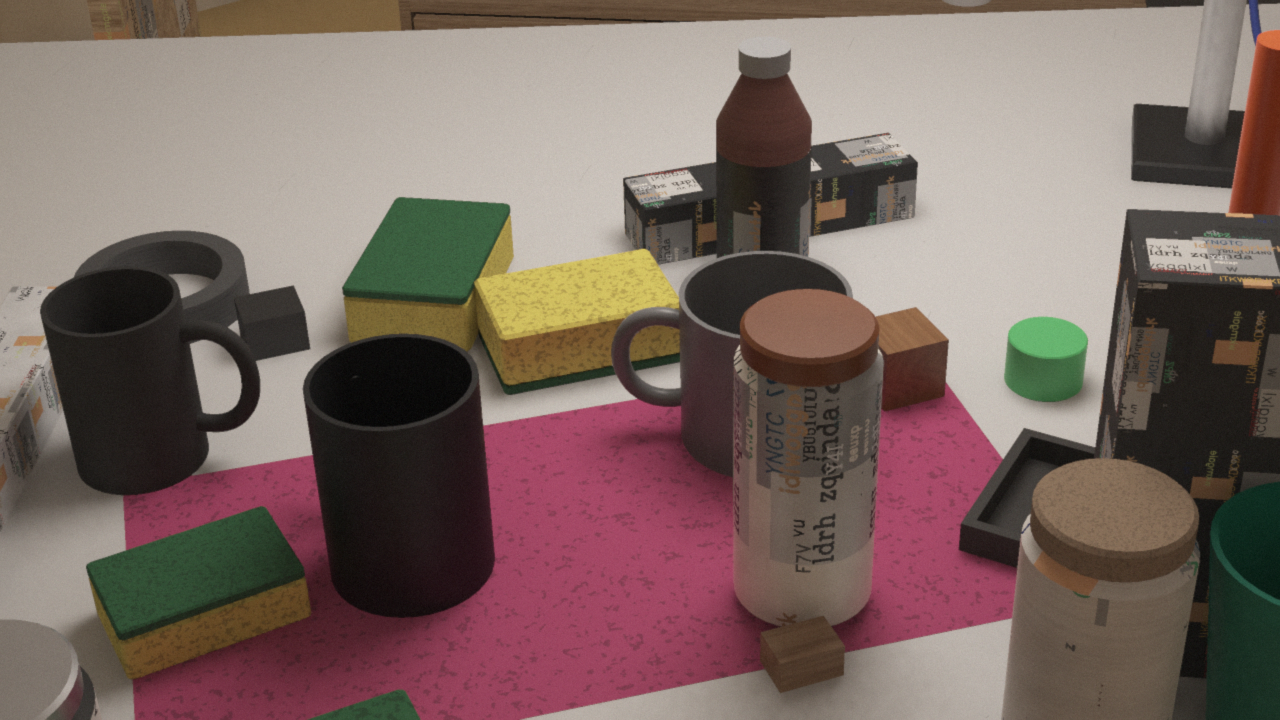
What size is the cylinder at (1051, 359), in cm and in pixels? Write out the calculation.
True size ≈ 4.2 cm
Edge pixels: (1006, 355), (1084, 363)
Apparent size = √((1084 − 1006)² + (363 − 355)²) = 78 px
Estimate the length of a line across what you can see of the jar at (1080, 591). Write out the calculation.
True size ≈ 6.6 cm
Edge pixels: (1016, 584), (1191, 603)
Apparent size = √((1191 − 1016)² + (603 − 584)²) = 176 px
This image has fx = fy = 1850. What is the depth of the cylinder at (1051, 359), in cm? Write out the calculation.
Distance = focal length × true size ÷ apparent size = 1850 × 4.2 ÷ 78 = 99.6 cm
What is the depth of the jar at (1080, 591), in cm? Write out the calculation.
Distance = focal length × true size ÷ apparent size = 1850 × 6.6 ÷ 176 = 69.4 cm
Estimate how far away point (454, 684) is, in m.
0.845
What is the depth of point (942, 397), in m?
1.028
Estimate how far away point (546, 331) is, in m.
1.026
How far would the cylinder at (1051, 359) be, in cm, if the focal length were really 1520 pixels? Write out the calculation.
Distance = focal length × true size ÷ apparent size = 1520 × 4.2 ÷ 78 = 81.8 cm
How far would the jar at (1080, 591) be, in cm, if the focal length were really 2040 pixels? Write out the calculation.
Distance = focal length × true size ÷ apparent size = 2040 × 6.6 ÷ 176 = 76.5 cm
